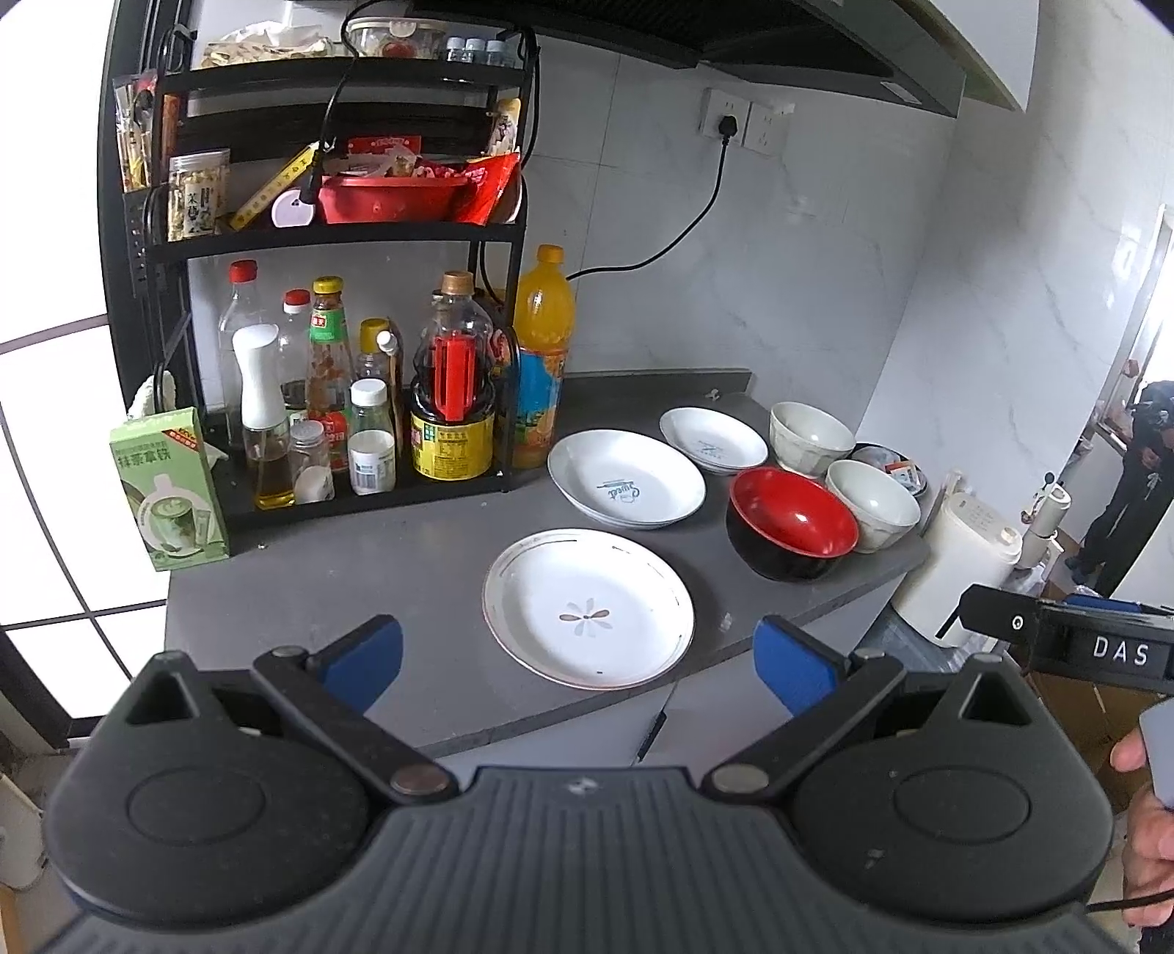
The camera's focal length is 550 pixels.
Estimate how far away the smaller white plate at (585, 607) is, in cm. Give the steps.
Real size ≈ 20.8 cm
Opposite edges: (484, 583), (691, 635)
Size in the image = sqrt((691 - 484)^2 + (635 - 583)^2) = 213 px
Depth = focal length * real size / size in the image = 550 * 20.8 / 213 = 53.7 cm
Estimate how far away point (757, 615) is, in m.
0.590
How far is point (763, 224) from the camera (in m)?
0.896
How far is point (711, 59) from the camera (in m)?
0.599
